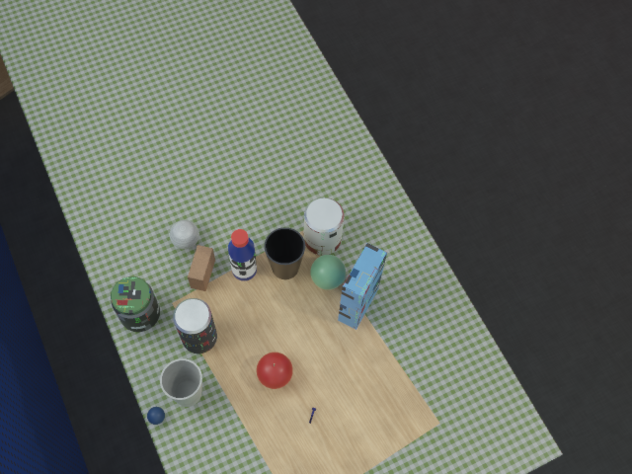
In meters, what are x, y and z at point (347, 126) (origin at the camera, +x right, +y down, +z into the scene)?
(0.066, -0.233, 1.709)

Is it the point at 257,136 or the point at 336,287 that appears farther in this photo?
the point at 257,136

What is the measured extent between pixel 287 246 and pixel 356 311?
0.670 ft

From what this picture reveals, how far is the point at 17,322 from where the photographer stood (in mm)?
2066

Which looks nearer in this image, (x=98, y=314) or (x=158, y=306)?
(x=158, y=306)

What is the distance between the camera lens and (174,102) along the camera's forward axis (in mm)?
1726

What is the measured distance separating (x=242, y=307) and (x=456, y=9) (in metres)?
1.78

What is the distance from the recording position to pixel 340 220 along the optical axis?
148.9cm

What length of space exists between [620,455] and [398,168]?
1.07 meters

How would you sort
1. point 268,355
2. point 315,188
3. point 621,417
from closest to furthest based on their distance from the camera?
point 268,355
point 315,188
point 621,417

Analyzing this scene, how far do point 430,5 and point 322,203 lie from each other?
1.64 metres

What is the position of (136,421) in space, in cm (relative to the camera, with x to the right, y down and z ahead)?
(-49.6, 50.9, 223.2)

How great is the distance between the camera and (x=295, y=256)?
61.29 inches

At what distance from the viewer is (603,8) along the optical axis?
2.90 metres

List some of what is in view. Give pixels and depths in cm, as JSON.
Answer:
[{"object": "can", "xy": [323, 225], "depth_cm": 148.3}, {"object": "box", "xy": [201, 268], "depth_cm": 150.0}]

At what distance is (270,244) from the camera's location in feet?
4.94

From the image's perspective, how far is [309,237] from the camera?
5.004 feet

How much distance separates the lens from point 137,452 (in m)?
2.19
